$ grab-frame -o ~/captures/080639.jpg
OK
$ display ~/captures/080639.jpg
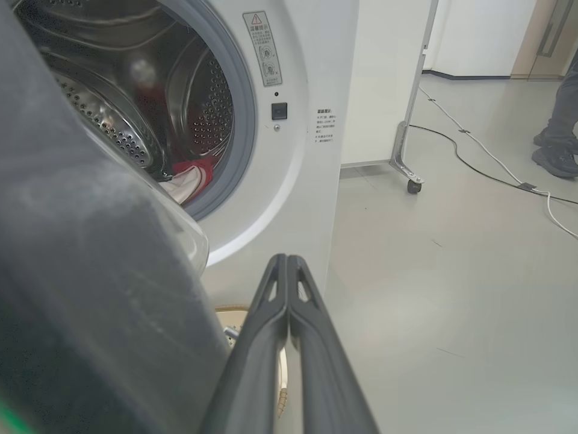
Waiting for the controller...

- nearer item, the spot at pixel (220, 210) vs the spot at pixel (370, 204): The spot at pixel (220, 210).
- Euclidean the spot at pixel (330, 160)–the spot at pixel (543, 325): 816 millimetres.
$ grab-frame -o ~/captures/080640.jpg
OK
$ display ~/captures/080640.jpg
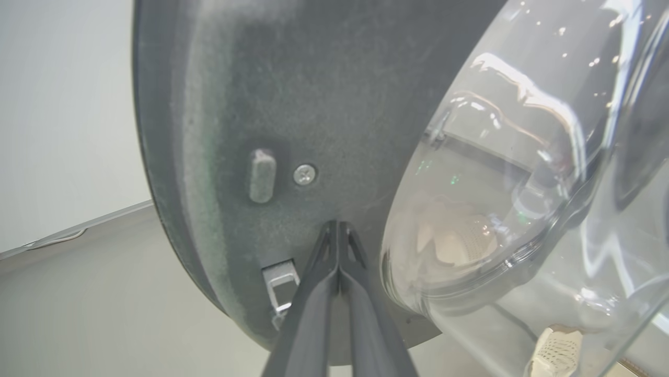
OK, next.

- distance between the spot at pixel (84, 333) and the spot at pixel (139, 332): 86 millimetres.
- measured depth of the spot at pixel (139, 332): 422 millimetres.
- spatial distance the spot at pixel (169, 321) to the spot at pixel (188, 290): 61 millimetres.
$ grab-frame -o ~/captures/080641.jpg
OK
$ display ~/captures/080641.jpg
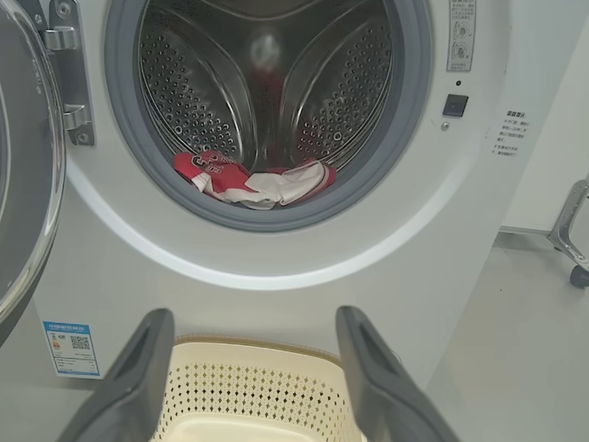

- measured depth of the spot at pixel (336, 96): 735 millimetres.
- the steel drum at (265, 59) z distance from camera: 703 millimetres.
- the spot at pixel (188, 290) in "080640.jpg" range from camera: 492 millimetres.
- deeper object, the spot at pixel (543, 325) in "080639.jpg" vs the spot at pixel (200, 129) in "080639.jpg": The spot at pixel (543, 325) in "080639.jpg".
